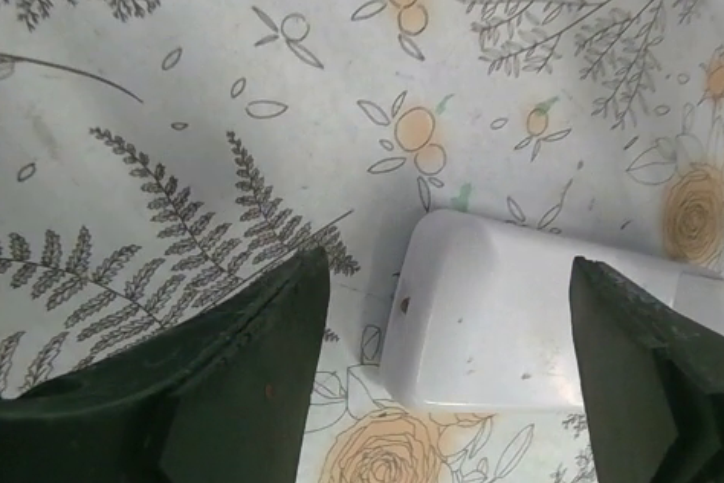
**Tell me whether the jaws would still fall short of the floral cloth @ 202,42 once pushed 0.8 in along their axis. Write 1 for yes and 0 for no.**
1

